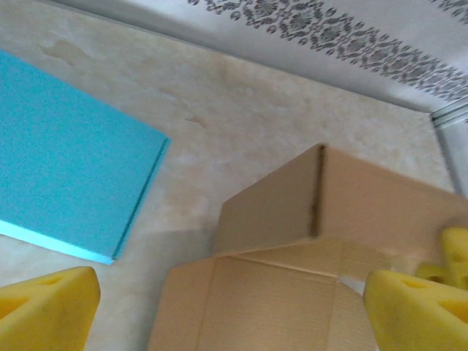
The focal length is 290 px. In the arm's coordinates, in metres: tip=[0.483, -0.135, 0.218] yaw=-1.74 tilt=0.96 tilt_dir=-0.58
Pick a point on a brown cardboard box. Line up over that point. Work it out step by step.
Brown cardboard box: pixel (332, 215)
Going straight down, the gripper lands at: (117, 291)
Gap right in the picture ≈ 0.058 m
Gap up in the picture ≈ 0.032 m
Picture right, in the arm's axes = (cos(yaw), sin(yaw)) = (cos(-1.74), sin(-1.74)) = (-0.168, -0.986)
Picture up, in the arm's axes = (-sin(yaw), cos(yaw)) = (0.986, -0.168)
Move = gap right × picture right + gap up × picture up = 0.058 × (-0.168, -0.986) + 0.032 × (0.986, -0.168) = (0.022, -0.063) m
Target = tip + move = (0.483, -0.135) + (0.022, -0.063) = (0.505, -0.198) m
Length of the move = √(0.022² + (-0.063)²) = 0.067 m
Lined up to begin with (within 0.02 m)? 0.067 ≥ 0.02, so no
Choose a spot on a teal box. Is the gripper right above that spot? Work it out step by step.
Teal box: pixel (80, 162)
Going straight down, the gripper lands at: (117, 291)
Gap right in the picture ≈ -0.051 m
Gap up in the picture ≈ 0.101 m
Picture right, in the arm's axes = (cos(yaw), sin(yaw)) = (cos(-1.74), sin(-1.74)) = (-0.168, -0.986)
Picture up, in the arm's axes = (-sin(yaw), cos(yaw)) = (0.986, -0.168)
Move = gap right × picture right + gap up × picture up = -0.051 × (-0.168, -0.986) + 0.101 × (0.986, -0.168) = (0.108, 0.033) m
Target = tip + move = (0.483, -0.135) + (0.108, 0.033) = (0.591, -0.102) m
Length of the move = √(0.108² + 0.033²) = 0.113 m
Lined up (within 0.02 m)? 0.113 ≥ 0.02, so no
